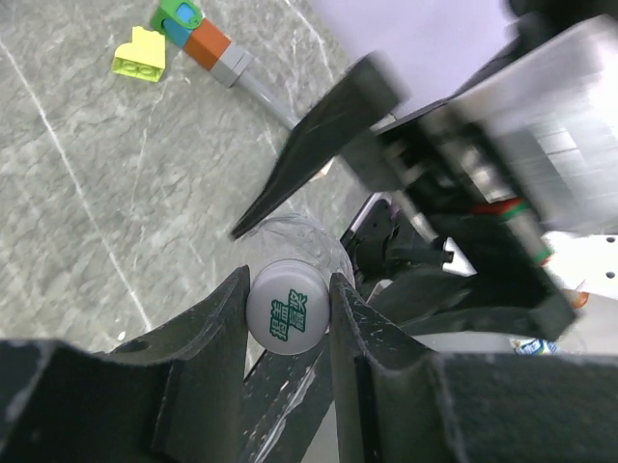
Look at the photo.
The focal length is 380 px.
How far back from the lens is the spot at pixel (69, 46)?
A. 14.7 inches
B. 43.8 inches
C. 30.4 inches
D. 21.2 inches
A. 14.7 inches

Estimate the distance between the camera and the spot at pixel (381, 272).
A. 41.5 inches
B. 19.6 inches
C. 88.1 inches
B. 19.6 inches

The spot at pixel (129, 176) is how far from the spot at pixel (126, 165)?
0.4 inches

How far away does the spot at pixel (126, 165) sit from the point where this was shot?
A. 15.2 inches
B. 3.2 inches
C. 1.5 inches
D. 7.0 inches
A. 15.2 inches

Find the distance between the spot at pixel (129, 176) and the camera.
A. 10.7 inches
B. 15.2 inches
C. 7.6 inches
B. 15.2 inches

Distance of the spot at pixel (420, 415) from the lens?
A. 0.2 inches
B. 0.4 inches
C. 0.8 inches
D. 1.7 inches
D. 1.7 inches

Next, the distance between the spot at pixel (381, 272) and the spot at pixel (420, 415).
A. 18.2 inches
B. 11.1 inches
A. 18.2 inches

How far from the spot at pixel (69, 46) is the spot at pixel (234, 95)?
A. 32.9 inches
B. 7.0 inches
C. 15.1 inches
D. 71.4 inches
B. 7.0 inches

